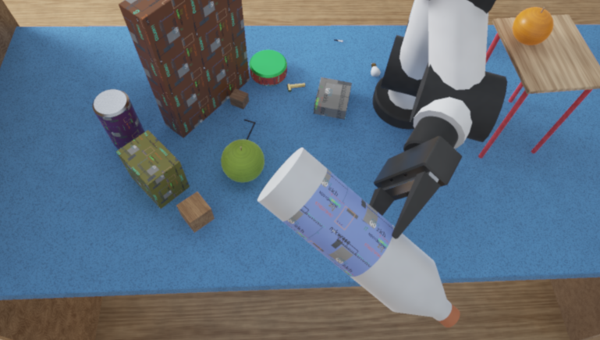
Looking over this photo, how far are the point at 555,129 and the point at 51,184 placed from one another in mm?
989

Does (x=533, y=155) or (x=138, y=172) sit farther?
(x=533, y=155)

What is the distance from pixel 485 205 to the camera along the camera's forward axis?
87.2cm

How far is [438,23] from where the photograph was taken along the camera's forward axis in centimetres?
62.5

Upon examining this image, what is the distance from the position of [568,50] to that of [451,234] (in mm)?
385

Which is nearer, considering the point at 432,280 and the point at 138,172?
the point at 432,280

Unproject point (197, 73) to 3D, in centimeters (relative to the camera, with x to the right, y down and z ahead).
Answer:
(-19.6, -18.2, 84.4)

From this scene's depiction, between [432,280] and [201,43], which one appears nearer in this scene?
[432,280]

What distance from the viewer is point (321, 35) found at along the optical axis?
3.600 feet

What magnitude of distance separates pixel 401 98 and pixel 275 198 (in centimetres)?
50.0

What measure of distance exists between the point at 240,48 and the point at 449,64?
0.446m

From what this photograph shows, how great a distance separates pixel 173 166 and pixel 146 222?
13.0 cm

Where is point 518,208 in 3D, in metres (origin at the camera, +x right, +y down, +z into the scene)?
(0.432, 0.076, 0.871)

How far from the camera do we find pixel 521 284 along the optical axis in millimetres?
1618

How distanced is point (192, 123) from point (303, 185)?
479mm

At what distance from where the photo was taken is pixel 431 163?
576 mm

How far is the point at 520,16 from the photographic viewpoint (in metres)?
0.748

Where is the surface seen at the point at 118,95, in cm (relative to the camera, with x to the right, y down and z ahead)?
(-33.7, -13.8, 82.8)

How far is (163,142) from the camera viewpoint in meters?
0.924

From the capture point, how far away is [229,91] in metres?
0.975

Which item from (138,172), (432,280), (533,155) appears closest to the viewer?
(432,280)

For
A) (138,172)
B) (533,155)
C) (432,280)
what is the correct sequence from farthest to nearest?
(533,155) → (138,172) → (432,280)

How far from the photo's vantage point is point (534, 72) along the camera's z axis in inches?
29.28
